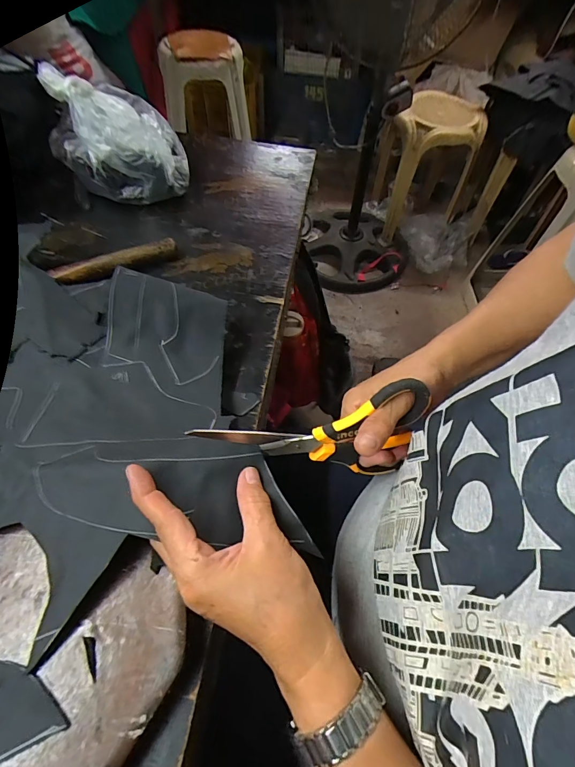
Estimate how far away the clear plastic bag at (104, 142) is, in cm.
48.7
